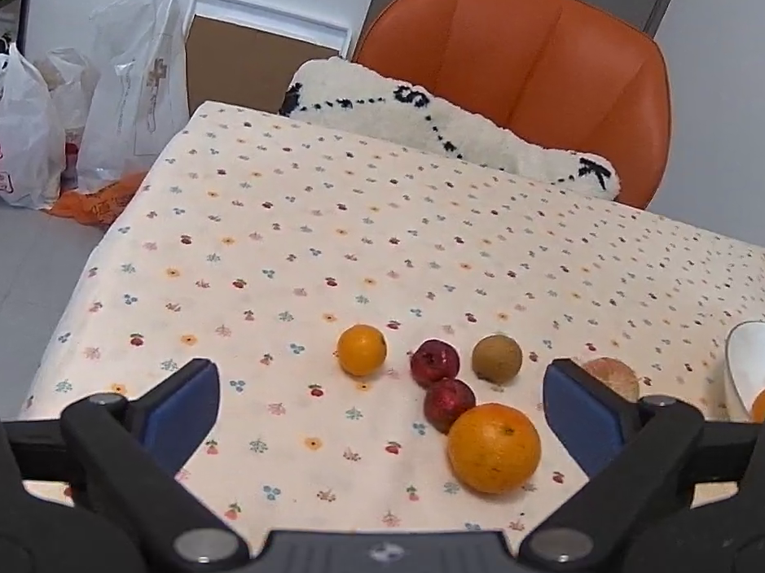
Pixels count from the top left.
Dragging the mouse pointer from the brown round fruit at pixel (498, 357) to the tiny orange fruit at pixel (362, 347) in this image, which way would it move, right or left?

left

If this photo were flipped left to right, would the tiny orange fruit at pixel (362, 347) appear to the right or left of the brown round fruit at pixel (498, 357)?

right

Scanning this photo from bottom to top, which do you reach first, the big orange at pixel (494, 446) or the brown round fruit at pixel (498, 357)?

the big orange

